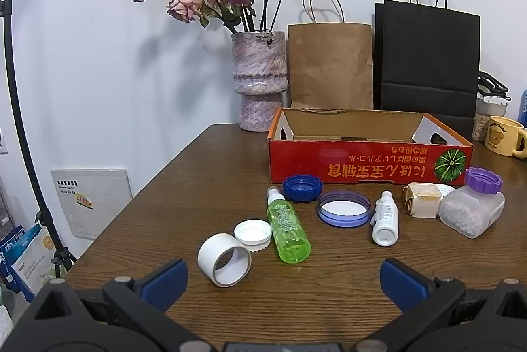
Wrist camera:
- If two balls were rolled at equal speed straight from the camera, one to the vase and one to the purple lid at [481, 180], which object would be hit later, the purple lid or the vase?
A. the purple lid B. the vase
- B
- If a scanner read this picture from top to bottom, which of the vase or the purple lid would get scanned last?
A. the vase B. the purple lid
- B
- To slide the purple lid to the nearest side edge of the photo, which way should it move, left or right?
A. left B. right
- B
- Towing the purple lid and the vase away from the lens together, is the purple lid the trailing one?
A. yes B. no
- A
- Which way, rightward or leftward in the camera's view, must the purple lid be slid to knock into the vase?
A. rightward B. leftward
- B
